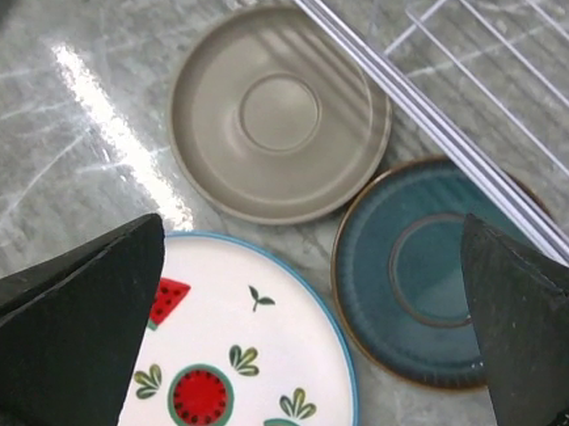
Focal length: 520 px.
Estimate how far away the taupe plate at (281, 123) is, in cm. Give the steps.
Physical size ≈ 13.9 cm
Opposite edges: (196, 46), (348, 198)
Size in the image = √((348 - 196)² + (198 - 46)²) = 215 px
Distance = focal length × physical size / size in the image = 520 × 13.9 / 215 = 33.6 cm
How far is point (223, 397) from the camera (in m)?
0.32
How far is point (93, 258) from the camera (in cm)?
10.7
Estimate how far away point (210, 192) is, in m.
0.32
